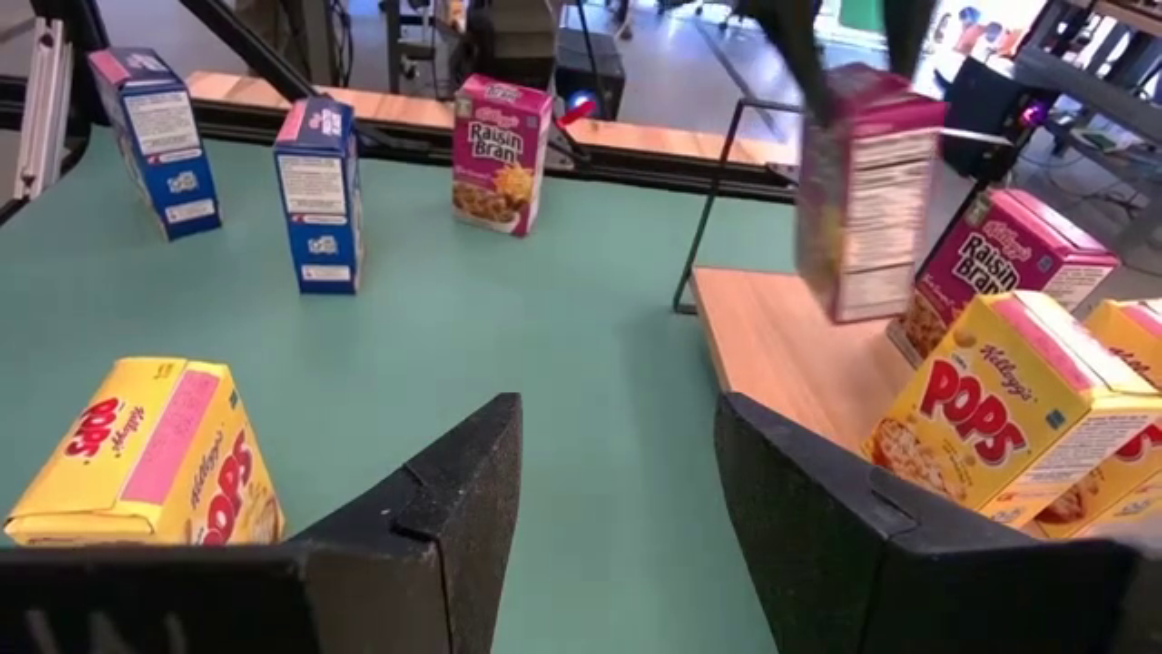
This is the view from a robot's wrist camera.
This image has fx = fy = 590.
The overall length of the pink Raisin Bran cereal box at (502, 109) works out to 123 mm.
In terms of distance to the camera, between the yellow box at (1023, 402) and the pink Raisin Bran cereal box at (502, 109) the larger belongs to the pink Raisin Bran cereal box.
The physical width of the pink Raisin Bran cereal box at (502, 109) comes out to 80 mm.
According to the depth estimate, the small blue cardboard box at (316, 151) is 375 mm from the camera.
